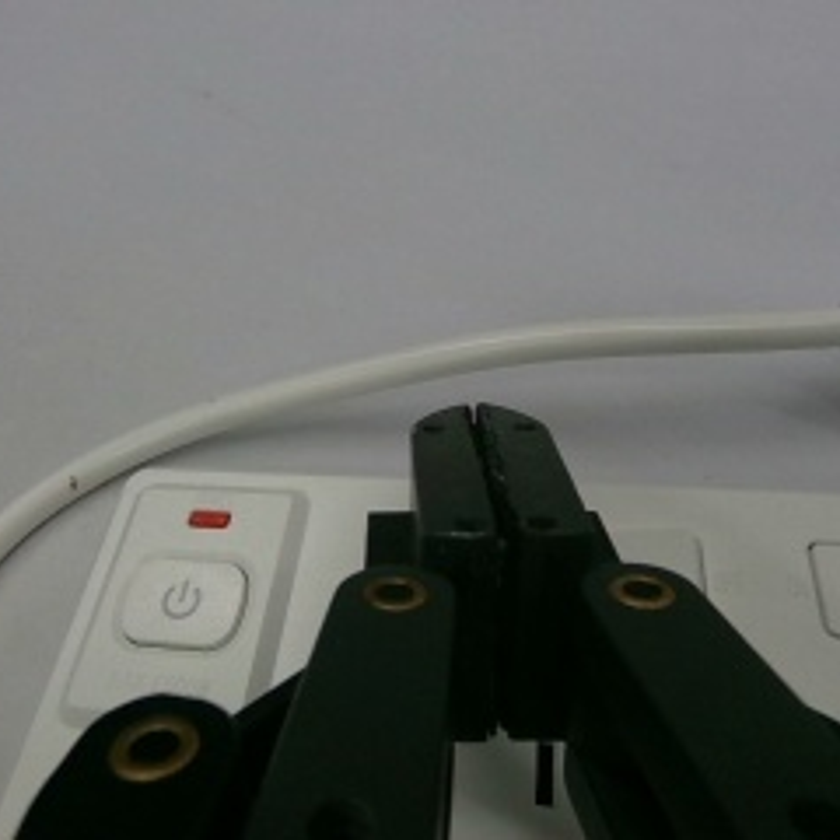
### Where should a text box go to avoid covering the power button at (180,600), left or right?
right

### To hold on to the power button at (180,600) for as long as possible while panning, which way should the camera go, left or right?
left

